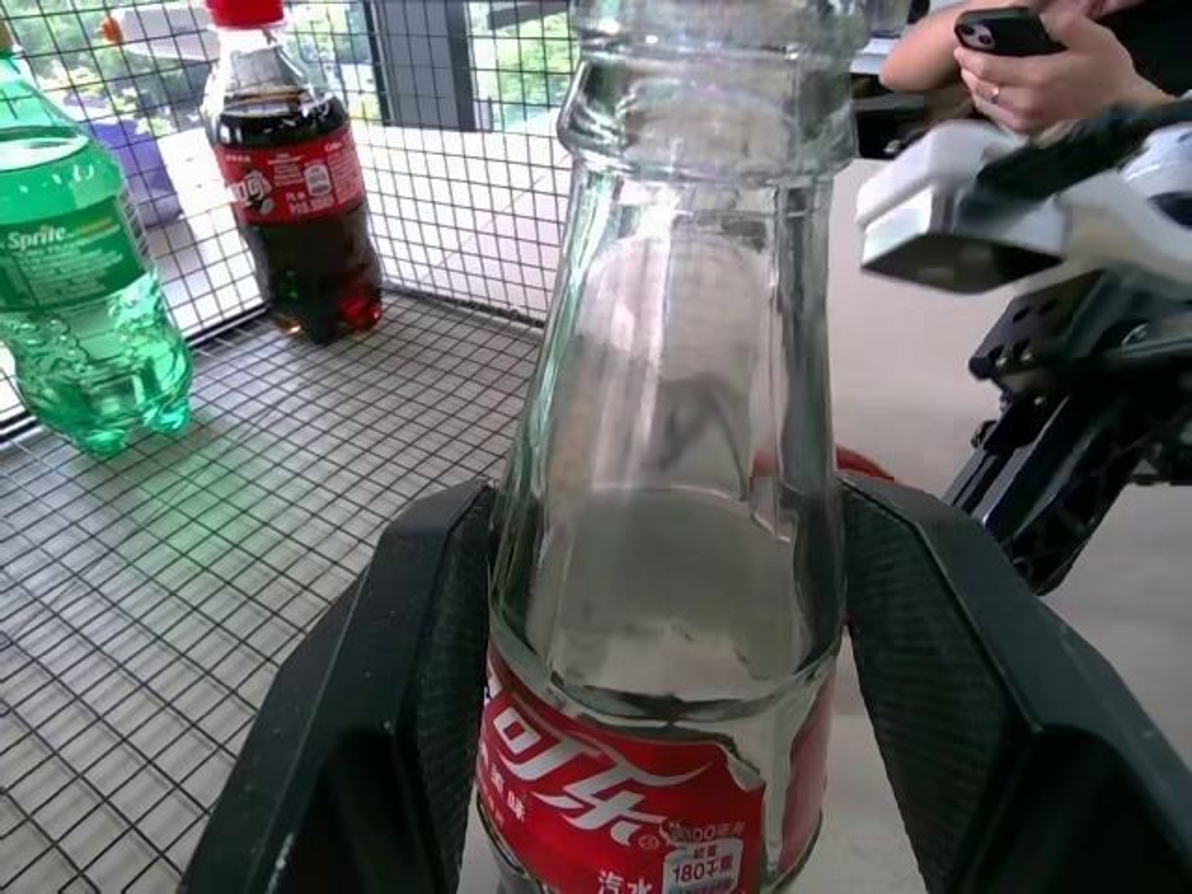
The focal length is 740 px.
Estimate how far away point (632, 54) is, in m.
0.072
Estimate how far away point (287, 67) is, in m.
0.305
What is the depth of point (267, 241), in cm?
32.7
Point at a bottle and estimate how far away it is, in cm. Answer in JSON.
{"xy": [280, 131], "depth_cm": 30.2}
